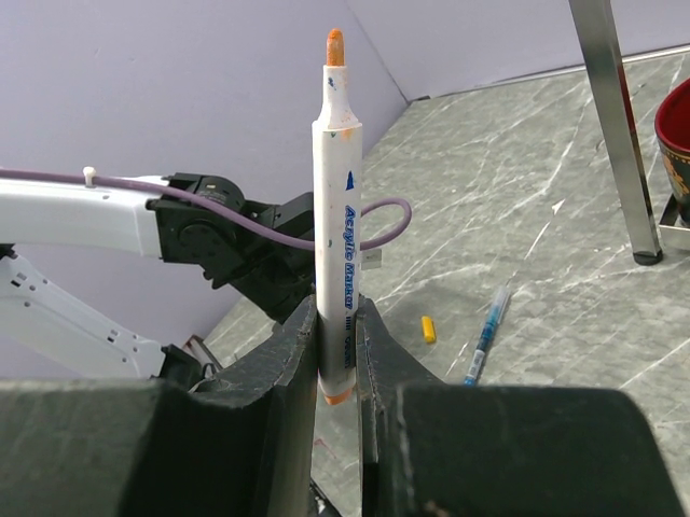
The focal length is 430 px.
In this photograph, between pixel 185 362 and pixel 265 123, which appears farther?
pixel 265 123

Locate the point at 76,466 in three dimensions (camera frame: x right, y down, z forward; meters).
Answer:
(-0.020, 0.015, 0.030)

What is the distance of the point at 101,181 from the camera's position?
359mm

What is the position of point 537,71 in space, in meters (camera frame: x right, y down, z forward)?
(0.335, -0.336, 0.764)

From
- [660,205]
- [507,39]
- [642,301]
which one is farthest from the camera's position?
[507,39]

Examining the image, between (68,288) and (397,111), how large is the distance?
77.5 centimetres

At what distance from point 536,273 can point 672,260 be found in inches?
4.77

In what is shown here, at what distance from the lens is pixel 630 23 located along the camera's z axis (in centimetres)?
60.8

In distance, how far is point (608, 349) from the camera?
1.191 ft

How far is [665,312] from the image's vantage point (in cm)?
35.6

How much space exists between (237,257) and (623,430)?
360 mm

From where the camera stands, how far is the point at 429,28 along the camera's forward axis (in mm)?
830

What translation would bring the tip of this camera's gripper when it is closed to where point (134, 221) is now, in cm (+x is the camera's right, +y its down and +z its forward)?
(-17.8, -4.8, 20.4)

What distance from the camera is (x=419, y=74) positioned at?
94.5 cm

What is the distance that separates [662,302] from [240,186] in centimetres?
69.8

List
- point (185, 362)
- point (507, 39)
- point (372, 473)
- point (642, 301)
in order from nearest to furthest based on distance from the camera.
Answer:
point (372, 473) → point (642, 301) → point (185, 362) → point (507, 39)

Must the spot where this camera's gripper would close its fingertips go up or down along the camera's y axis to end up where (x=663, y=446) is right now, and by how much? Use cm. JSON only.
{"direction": "down", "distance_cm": 11.7}

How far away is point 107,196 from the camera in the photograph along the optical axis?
352mm

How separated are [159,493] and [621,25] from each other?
0.80m

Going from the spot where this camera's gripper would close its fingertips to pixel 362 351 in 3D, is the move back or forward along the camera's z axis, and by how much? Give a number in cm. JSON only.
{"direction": "back", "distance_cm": 5.4}

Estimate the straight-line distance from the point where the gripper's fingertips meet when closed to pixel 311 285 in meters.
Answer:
0.29

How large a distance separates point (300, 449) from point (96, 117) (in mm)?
758

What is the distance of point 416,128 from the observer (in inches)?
34.86

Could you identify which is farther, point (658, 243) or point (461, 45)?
point (461, 45)

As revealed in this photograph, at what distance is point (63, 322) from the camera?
0.42 m

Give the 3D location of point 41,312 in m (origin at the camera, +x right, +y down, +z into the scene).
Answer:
(-0.307, 0.056, 0.413)

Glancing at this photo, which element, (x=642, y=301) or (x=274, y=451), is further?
(x=642, y=301)
